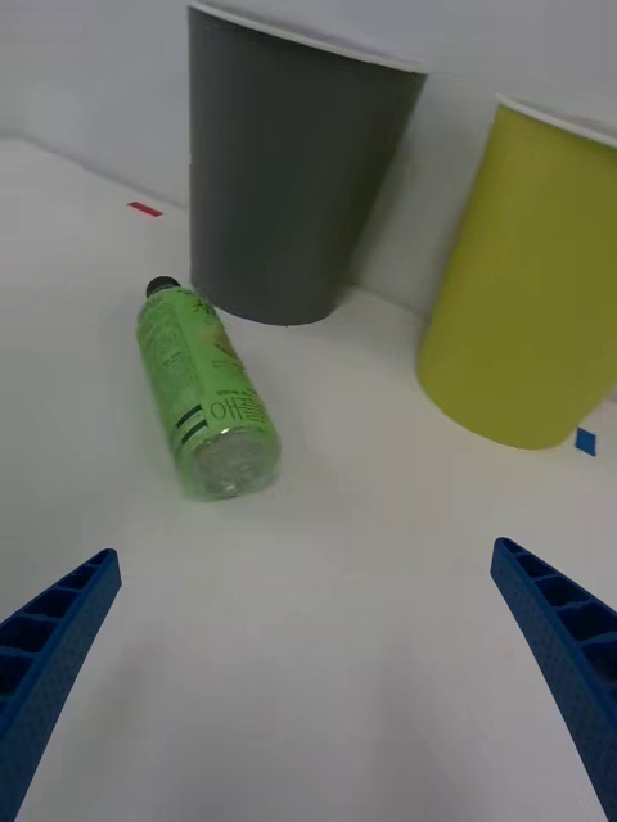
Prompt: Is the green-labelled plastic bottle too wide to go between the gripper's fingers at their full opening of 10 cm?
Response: nope

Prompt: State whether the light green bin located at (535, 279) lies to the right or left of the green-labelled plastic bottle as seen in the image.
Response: right

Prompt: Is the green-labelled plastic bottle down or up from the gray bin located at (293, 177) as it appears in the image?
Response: down

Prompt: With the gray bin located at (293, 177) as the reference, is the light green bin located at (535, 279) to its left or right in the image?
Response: right

